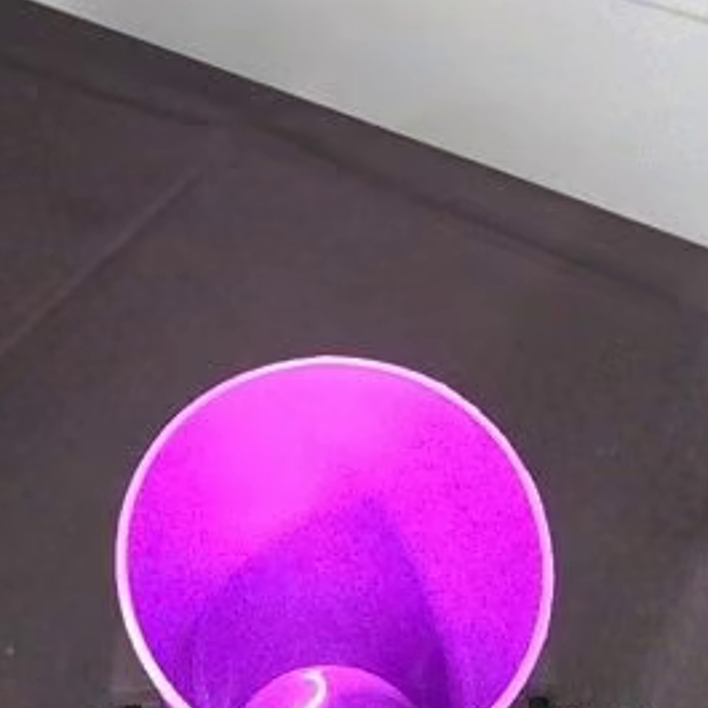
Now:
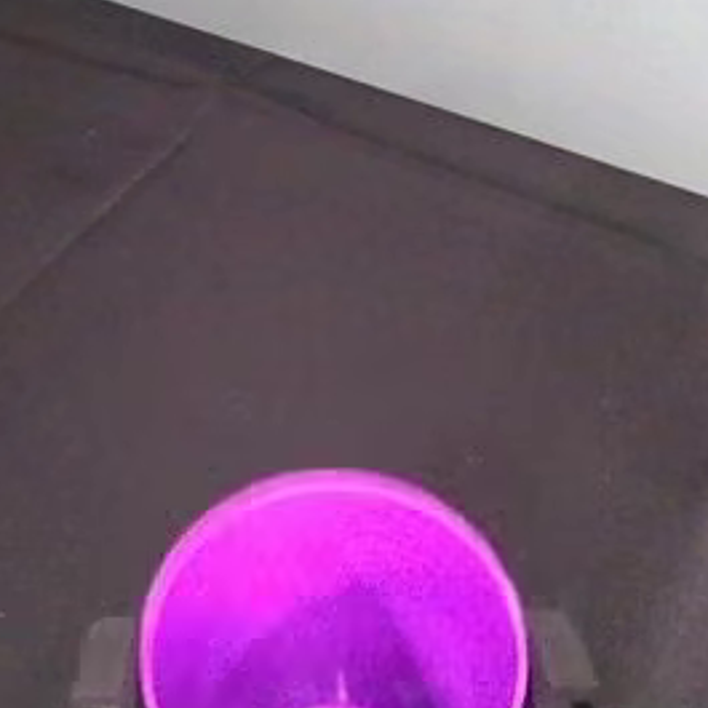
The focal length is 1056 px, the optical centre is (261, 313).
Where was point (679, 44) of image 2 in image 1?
[683, 83]
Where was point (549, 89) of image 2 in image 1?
[553, 122]
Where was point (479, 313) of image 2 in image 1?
[480, 360]
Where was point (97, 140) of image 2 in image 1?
[110, 175]
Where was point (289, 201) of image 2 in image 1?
[297, 242]
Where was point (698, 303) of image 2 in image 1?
[694, 354]
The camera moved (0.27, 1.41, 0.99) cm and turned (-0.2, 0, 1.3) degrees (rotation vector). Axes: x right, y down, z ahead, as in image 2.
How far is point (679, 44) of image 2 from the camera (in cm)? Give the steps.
Match in image 1: (683, 83)
Lens distortion: small
Corrected for the turn = (683, 83) rotated by (0.2, 0, -1.3) degrees = (678, 70)
Parallax in y = 70 - 44 = 26 px
Pixels from centre = 70 - 313 = -243 px
Depth = (focal length * move down - pixels from centre * move ahead) / parallax = (1056 * 1.41 - (-243) * 0.99) / 26 = (1488.96 - (-240.57)) / 26 = 1729.53 / 26 = 66.5 cm
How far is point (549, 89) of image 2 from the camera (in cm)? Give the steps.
Match in image 1: (553, 122)
Lens distortion: small
Corrected for the turn = (553, 122) rotated by (0.2, 0, -1.3) degrees = (549, 112)
Parallax in y = 112 - 89 = 23 px
Pixels from centre = 112 - 313 = -201 px
Depth = (focal length * move down - pixels from centre * move ahead) / parallax = (1056 * 1.41 - (-201) * 0.99) / 23 = (1488.96 - (-198.99)) / 23 = 1687.95 / 23 = 73.4 cm
